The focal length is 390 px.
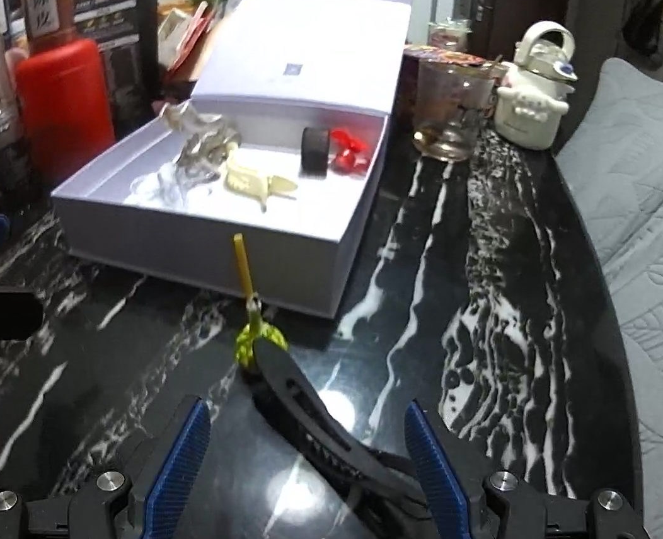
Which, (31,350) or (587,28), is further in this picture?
(587,28)

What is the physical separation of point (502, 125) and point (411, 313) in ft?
1.33

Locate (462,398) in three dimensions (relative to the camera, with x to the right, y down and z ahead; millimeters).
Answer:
(74, 70, 200)

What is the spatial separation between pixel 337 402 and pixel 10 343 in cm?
22.4

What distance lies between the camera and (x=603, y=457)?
169mm

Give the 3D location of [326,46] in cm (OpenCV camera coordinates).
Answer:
(-0.2, -25.2, 38.6)

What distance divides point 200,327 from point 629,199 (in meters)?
0.67

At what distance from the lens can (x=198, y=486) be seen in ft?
0.50

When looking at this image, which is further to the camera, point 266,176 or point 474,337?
point 266,176

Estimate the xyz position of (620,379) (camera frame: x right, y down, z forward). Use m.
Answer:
(0.208, 0.072, 0.213)

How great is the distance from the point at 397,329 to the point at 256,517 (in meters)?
0.14

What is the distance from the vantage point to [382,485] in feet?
0.47

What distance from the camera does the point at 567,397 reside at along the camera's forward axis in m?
0.20

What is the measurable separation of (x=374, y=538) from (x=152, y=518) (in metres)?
0.12

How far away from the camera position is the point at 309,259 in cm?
21.2

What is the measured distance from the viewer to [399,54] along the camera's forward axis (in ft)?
1.23

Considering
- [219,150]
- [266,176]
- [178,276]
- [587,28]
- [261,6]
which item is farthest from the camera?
[587,28]

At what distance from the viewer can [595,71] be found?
2.24 metres

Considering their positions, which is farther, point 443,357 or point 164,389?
point 443,357

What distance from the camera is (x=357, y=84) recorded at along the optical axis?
0.37 meters

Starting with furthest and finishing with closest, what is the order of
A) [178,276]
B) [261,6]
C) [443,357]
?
[261,6] → [178,276] → [443,357]

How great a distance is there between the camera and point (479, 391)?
20.4 centimetres

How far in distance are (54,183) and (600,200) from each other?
843 millimetres
